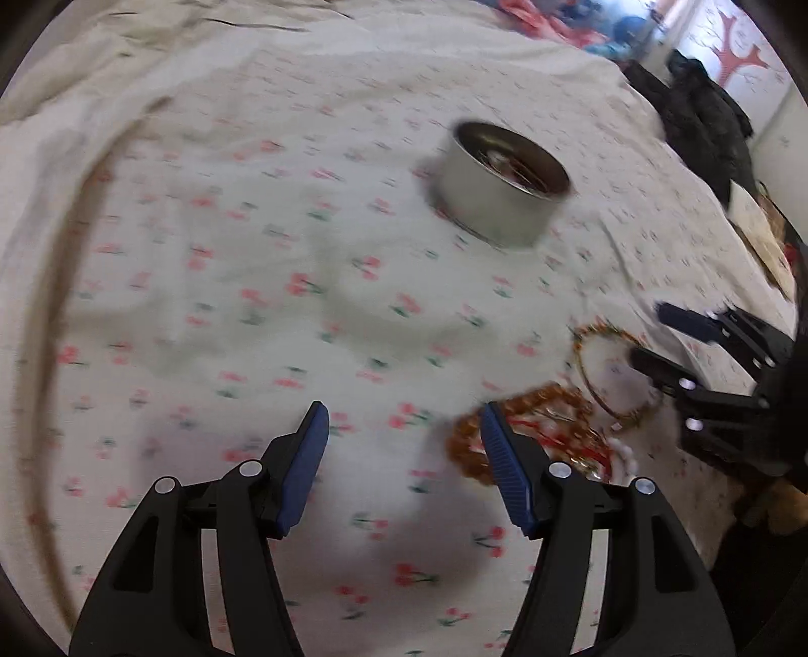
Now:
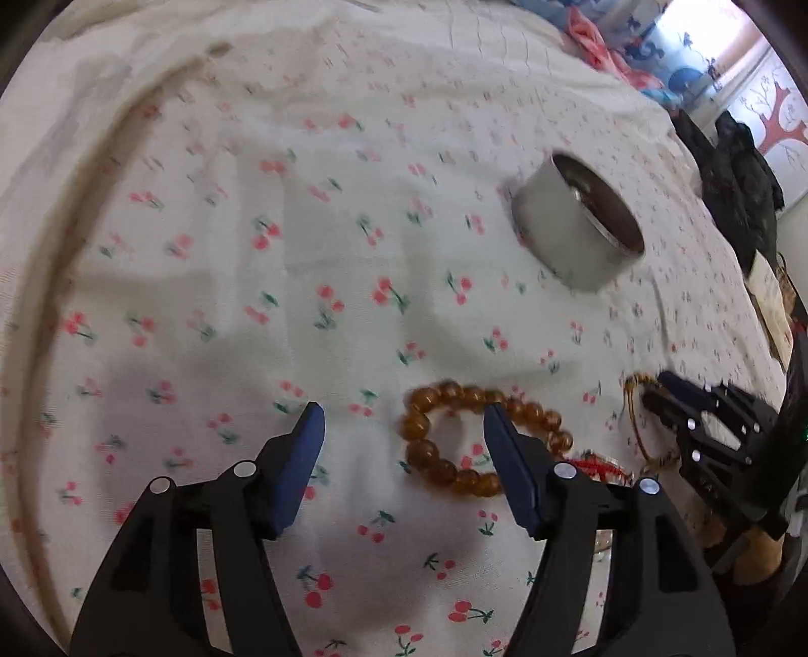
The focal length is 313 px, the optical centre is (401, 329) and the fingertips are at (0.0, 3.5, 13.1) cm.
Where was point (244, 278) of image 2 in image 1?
[187, 295]
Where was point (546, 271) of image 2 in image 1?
[468, 235]
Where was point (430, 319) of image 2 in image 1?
[342, 299]
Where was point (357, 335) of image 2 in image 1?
[278, 324]
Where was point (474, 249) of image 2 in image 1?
[383, 231]
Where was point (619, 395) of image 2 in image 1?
[566, 341]
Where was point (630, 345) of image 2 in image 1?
[579, 290]
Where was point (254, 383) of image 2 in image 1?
[202, 377]
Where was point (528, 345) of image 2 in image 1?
[447, 306]
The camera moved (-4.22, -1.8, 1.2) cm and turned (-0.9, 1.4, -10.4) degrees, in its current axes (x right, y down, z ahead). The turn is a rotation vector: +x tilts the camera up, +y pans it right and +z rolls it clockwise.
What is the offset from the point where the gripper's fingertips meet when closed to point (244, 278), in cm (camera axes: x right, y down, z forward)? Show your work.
Match in image 1: (187, 295)
Lens distortion: too large to triangulate
Depth ~ 11.9 cm
Right of the camera ~ -6.7 cm
Down from the camera ~ -2.2 cm
Offset = (right, down, depth) - fingertips = (-6.7, -2.2, 11.9) - (0.0, 3.5, 13.1) = (-6.7, -5.7, -1.2) cm
Would closing now pinch that exact spot? no
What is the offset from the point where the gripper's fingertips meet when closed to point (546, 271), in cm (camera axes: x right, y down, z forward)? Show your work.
Match in image 1: (468, 235)
Lens distortion: too large to triangulate
Depth ~ 17.8 cm
Right of the camera ~ 9.0 cm
Down from the camera ~ -3.6 cm
Offset = (right, down, depth) - fingertips = (9.0, -3.6, 17.8) - (0.0, 3.5, 13.1) = (9.0, -7.1, 4.7) cm
Would closing now pinch that exact spot? no
